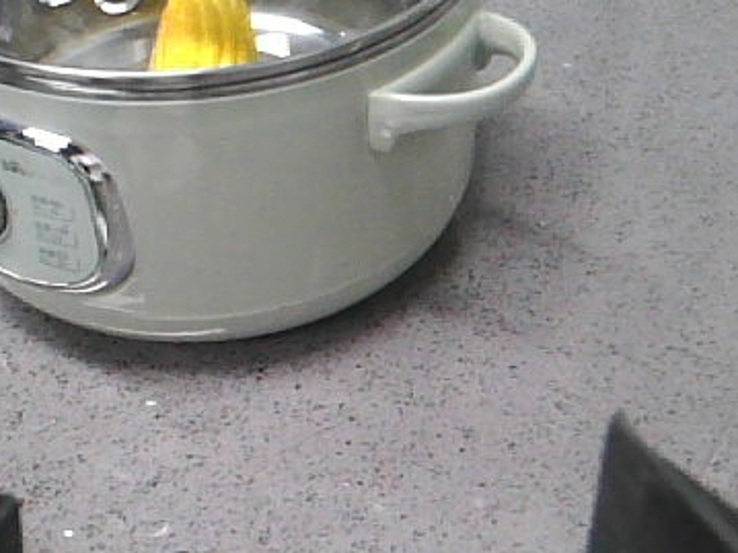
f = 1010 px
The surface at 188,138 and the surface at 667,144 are 29.7 centimetres apart.
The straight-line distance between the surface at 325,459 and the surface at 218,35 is 18.1 centimetres.
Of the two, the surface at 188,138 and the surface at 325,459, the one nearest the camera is the surface at 188,138.
